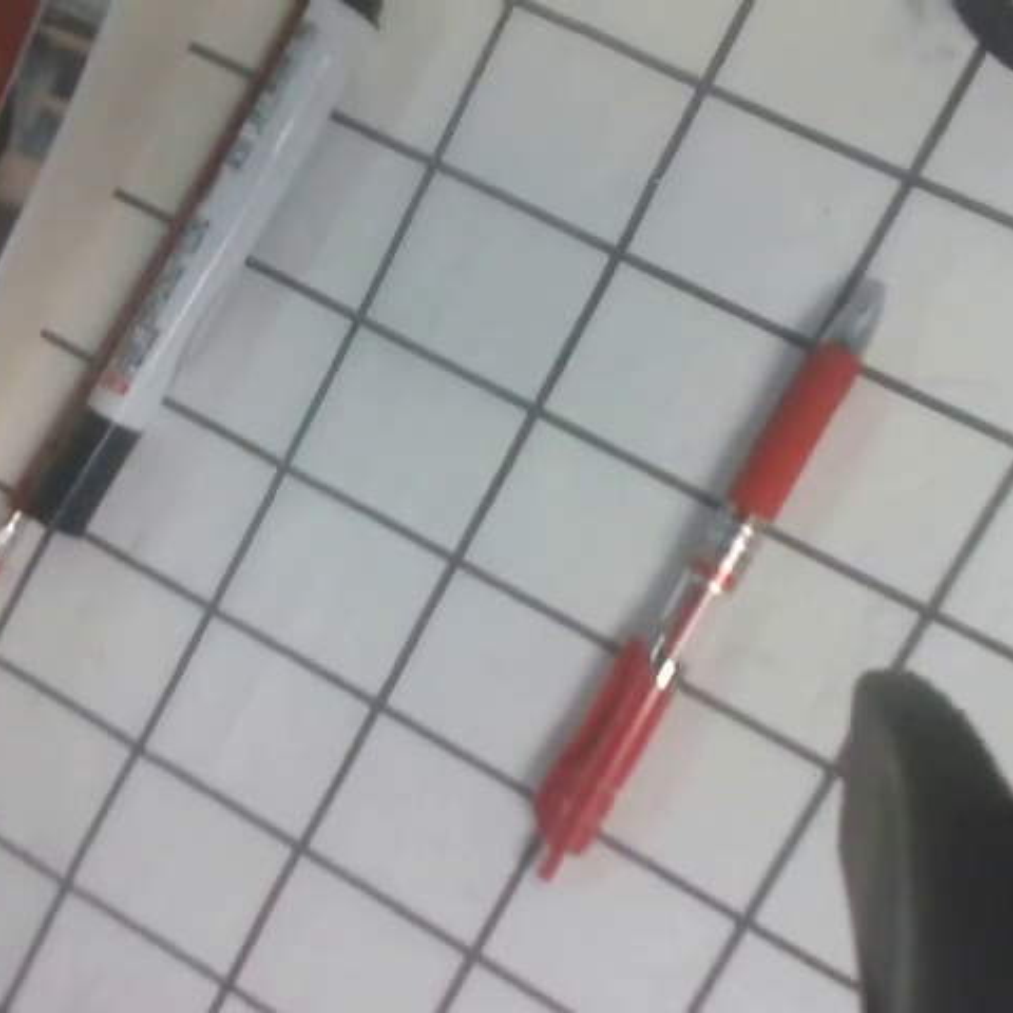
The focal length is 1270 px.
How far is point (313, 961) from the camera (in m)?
0.309
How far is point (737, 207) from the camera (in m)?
0.283
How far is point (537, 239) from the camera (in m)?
0.296
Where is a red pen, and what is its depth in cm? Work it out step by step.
Position in the image: (703, 570)
Edge pixels: (544, 851), (873, 280)
Apparent size = √((873 - 544)² + (851 - 280)²) = 659 px
Real size ≈ 14.5 cm
Depth = focal length · real size / apparent size = 1270 · 14.5 / 659 = 27.9 cm
